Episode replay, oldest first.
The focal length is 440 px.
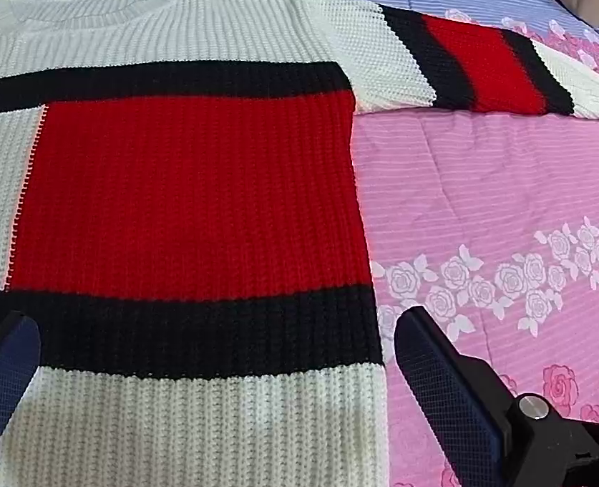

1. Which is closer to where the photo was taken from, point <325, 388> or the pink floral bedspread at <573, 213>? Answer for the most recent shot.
point <325, 388>
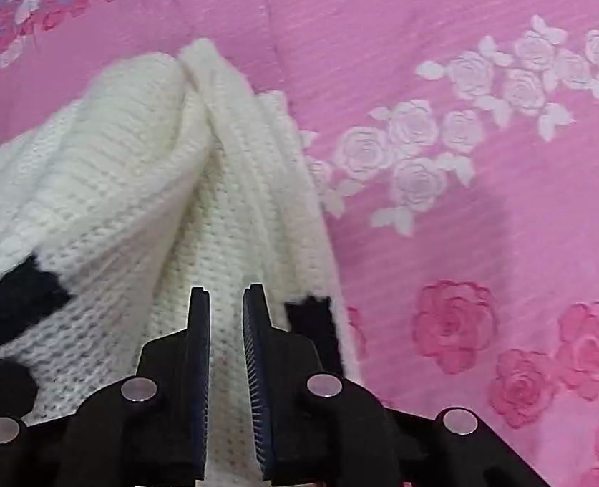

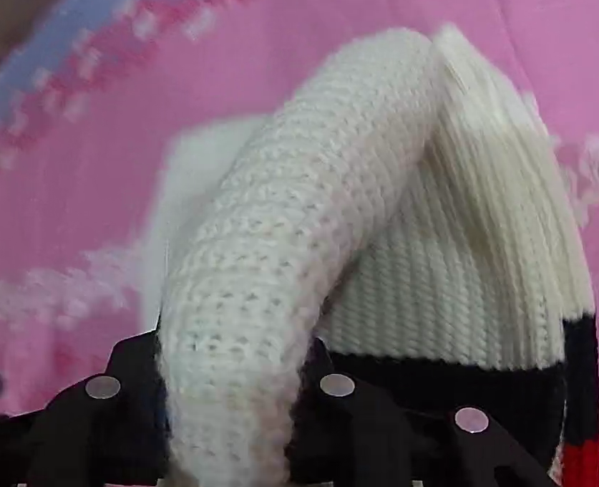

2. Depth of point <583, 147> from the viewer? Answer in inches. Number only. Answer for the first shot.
15.2
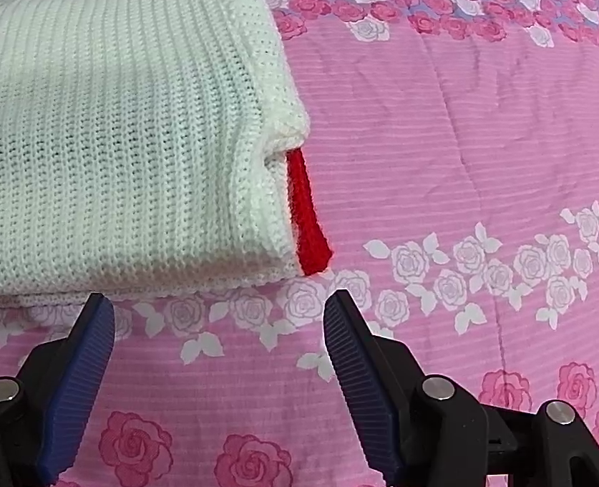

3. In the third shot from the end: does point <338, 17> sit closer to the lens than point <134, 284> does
no
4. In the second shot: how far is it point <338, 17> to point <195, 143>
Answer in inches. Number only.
4.8
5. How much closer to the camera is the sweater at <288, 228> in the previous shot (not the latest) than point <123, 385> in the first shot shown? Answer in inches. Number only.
4.2
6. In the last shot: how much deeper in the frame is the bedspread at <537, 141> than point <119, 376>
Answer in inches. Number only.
3.6
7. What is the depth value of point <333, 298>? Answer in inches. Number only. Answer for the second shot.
6.2
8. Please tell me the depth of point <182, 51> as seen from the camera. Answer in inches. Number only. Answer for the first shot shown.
13.2
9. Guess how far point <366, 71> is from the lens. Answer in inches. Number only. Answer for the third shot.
4.5
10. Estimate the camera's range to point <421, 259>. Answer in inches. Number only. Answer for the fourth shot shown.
9.8
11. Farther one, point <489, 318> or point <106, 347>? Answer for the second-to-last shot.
point <106, 347>
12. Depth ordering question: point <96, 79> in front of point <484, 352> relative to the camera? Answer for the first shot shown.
no
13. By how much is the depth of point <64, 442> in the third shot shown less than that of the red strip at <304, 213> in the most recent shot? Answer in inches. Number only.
6.1
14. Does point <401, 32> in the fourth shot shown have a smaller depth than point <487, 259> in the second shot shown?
no
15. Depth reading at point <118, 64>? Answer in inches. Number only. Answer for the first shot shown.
12.6
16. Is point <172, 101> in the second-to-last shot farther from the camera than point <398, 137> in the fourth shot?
yes
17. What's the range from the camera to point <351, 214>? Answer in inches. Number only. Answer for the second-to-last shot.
4.0
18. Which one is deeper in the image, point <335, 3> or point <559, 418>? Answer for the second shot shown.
point <335, 3>
